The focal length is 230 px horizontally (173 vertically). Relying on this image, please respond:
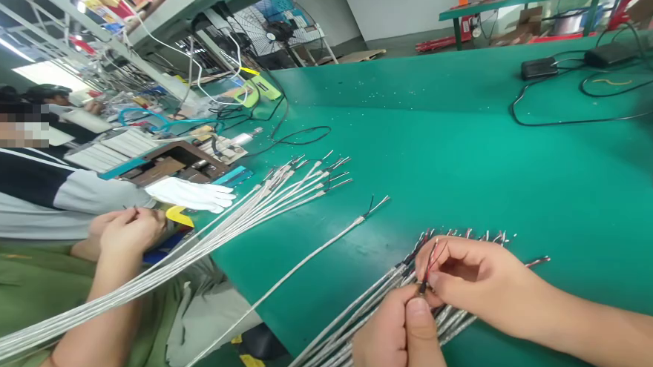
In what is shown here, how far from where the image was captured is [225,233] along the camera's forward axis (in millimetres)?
504

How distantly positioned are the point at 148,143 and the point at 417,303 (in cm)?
62.4

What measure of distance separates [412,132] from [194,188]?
49.1 cm

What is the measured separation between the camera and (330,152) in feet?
1.873

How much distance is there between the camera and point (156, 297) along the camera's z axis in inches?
29.56

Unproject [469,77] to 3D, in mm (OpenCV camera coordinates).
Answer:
(420, -431, 580)

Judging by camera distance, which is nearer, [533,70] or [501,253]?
[501,253]

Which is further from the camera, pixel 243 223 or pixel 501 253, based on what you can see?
pixel 243 223

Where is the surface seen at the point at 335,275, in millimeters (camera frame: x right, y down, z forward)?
(18, 155, 326)

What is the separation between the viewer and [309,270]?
1.153 feet

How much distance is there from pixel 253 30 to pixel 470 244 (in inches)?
86.66

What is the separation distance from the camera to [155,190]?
2.036 ft

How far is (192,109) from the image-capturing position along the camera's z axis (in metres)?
1.403

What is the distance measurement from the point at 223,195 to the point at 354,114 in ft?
1.410

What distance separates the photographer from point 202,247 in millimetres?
494

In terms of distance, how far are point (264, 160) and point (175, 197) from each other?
0.663ft

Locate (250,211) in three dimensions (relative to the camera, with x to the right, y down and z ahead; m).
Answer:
(-0.127, 0.065, 0.522)

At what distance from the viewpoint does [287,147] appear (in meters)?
0.700

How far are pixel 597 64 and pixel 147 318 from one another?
126.7cm

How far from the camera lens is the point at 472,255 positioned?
6.88 inches
